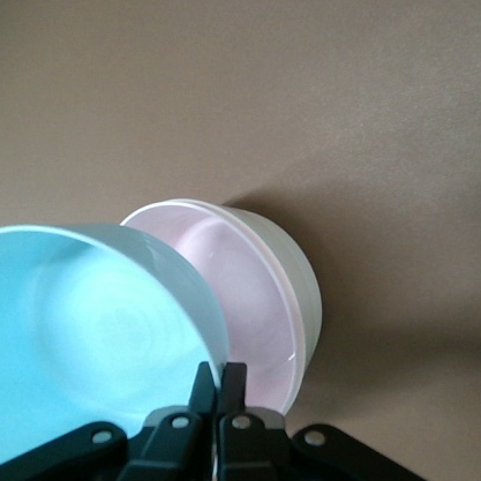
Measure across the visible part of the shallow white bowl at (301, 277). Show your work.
Real span ≈ 10.0 cm
Opposite edges: (185, 199), (306, 369)
Span in the image = √((306 − 185)² + (369 − 199)²) = 209 px
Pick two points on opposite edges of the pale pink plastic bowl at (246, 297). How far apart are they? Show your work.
Real span ≈ 9.9 cm
Opposite edges: (186, 199), (305, 369)
Span in the image = √((305 − 186)² + (369 − 199)²) = 208 px
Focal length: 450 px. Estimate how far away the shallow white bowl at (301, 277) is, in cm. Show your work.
Depth = focal length × real span ÷ span in the image = 450 × 10.0 ÷ 209 = 21.5 cm
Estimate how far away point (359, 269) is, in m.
0.214
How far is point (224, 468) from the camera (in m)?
0.094
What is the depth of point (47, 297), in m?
0.194
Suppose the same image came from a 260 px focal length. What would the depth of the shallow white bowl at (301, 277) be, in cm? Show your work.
Depth = focal length × real span ÷ span in the image = 260 × 10.0 ÷ 209 = 12.4 cm
